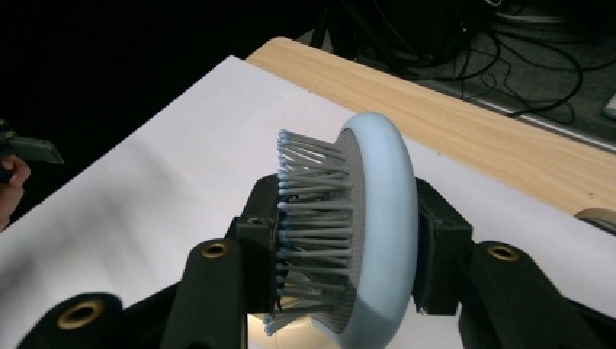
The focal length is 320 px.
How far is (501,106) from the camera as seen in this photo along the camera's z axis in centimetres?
117.8

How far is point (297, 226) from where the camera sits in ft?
0.290

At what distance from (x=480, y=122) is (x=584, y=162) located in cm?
10.3

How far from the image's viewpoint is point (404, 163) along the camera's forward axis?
0.081 metres

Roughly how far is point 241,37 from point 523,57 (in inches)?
44.88

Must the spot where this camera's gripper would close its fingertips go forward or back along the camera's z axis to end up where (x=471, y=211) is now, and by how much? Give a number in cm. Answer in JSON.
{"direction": "forward", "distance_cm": 17.4}

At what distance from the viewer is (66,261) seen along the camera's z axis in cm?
38.6

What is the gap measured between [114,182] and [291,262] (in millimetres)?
450

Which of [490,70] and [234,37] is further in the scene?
[490,70]

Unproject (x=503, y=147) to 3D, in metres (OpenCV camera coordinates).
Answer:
(0.210, -0.029, 0.337)

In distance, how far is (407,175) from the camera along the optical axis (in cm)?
8.0

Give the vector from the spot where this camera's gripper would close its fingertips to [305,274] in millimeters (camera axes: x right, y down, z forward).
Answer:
(-9, 21, -25)

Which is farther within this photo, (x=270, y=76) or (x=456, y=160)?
(x=270, y=76)

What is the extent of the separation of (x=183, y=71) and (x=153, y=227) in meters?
0.876

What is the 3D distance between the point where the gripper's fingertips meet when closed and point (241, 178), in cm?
28.7

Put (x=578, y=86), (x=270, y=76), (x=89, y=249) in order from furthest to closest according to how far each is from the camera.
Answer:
(x=578, y=86) > (x=270, y=76) > (x=89, y=249)

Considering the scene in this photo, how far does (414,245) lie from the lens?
0.075m

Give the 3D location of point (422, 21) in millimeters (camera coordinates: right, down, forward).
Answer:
(456, -610, 1251)

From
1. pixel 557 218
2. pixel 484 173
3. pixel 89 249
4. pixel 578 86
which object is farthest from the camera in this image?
pixel 578 86

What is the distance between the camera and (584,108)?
3.554 feet

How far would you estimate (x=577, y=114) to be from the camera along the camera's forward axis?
1077 millimetres

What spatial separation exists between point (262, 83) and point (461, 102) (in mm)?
281

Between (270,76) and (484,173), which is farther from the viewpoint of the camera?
(270,76)

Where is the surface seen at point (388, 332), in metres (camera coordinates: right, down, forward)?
(0.020, 0.039, 0.078)

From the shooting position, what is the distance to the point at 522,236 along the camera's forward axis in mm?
262

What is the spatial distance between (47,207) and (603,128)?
4.832ft

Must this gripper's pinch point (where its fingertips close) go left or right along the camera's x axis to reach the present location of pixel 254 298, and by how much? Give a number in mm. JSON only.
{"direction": "left", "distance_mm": 22}
